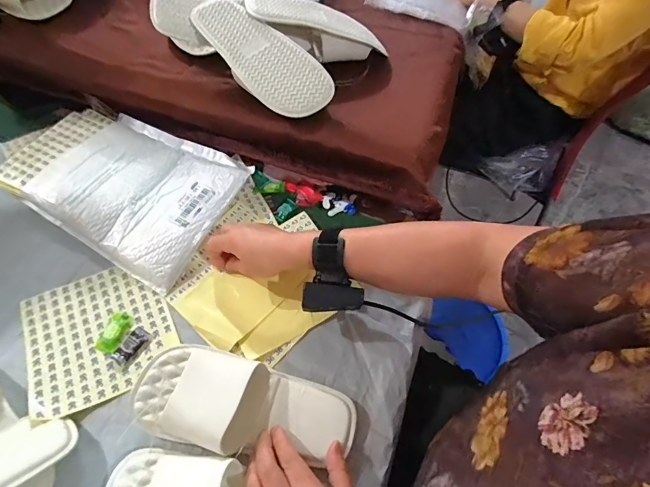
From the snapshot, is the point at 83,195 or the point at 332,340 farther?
the point at 83,195

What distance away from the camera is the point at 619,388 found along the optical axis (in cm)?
23.2

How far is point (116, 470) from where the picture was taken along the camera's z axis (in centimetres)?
38.2

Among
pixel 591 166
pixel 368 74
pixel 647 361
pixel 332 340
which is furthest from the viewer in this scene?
pixel 591 166

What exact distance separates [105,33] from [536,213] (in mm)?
1539

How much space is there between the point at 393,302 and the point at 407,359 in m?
0.08

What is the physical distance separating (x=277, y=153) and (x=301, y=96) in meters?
0.09

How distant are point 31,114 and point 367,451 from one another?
0.77 metres

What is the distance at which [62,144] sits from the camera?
0.59 metres

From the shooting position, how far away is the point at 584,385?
25.8 cm

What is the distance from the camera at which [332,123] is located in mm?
544

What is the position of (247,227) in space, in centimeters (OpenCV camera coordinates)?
(-9.8, -2.0, 48.8)

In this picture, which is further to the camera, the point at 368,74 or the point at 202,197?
the point at 368,74

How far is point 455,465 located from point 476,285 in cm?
16.6

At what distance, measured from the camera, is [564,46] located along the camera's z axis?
0.66 m

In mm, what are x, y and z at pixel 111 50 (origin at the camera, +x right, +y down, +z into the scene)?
(-345, -312, 620)

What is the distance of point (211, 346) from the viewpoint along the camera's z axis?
1.495ft

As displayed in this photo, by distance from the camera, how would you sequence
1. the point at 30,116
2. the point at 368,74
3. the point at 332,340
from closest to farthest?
1. the point at 332,340
2. the point at 368,74
3. the point at 30,116

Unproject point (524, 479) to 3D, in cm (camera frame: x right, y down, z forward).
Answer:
(13.1, 15.5, 25.2)

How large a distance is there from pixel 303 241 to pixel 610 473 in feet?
1.07

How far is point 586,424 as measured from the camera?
23.5 cm

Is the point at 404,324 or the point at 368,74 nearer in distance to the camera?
the point at 404,324

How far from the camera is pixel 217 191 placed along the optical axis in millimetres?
537
